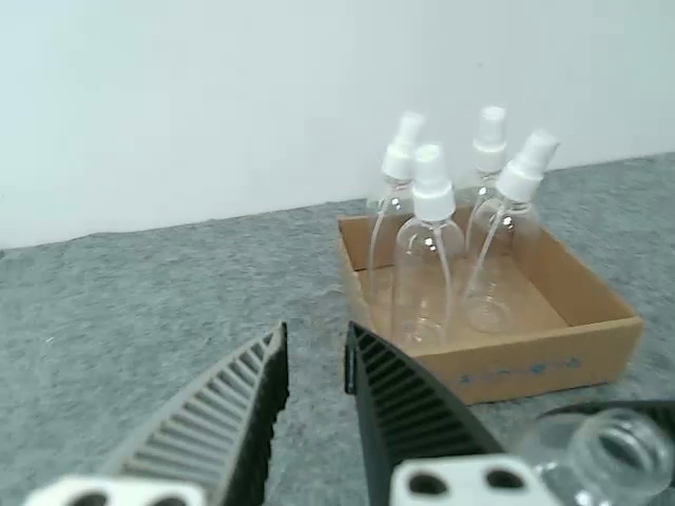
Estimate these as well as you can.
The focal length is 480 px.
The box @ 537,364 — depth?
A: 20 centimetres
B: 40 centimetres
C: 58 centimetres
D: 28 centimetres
D
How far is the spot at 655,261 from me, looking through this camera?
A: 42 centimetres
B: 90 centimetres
A
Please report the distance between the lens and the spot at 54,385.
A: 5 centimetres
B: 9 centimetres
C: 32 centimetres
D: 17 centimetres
C
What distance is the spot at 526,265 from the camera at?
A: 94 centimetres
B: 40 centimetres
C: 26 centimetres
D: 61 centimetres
B
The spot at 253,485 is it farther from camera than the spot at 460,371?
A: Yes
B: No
B
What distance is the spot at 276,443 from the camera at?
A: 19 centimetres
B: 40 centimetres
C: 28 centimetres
C
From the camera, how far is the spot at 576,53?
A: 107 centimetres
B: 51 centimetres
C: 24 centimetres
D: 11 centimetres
B
